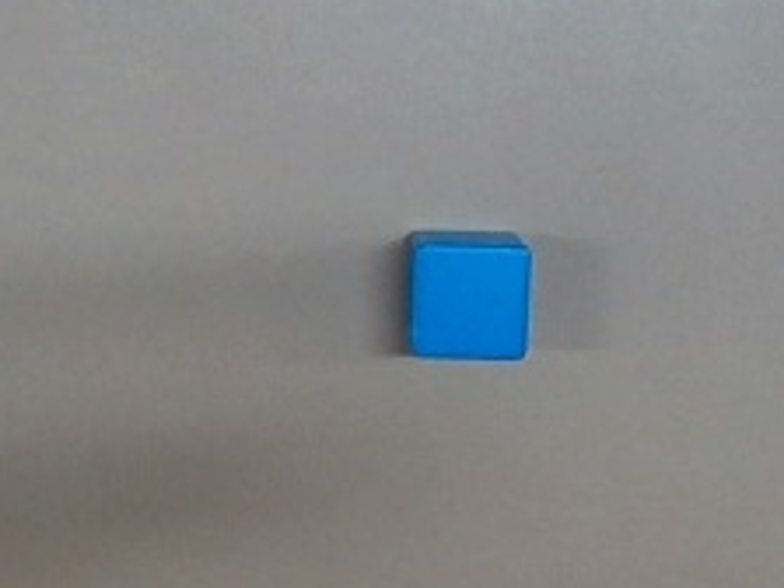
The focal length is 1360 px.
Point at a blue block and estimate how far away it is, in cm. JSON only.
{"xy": [467, 278], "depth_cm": 57.3}
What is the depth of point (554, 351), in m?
0.628
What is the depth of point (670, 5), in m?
0.602
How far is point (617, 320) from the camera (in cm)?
62.6
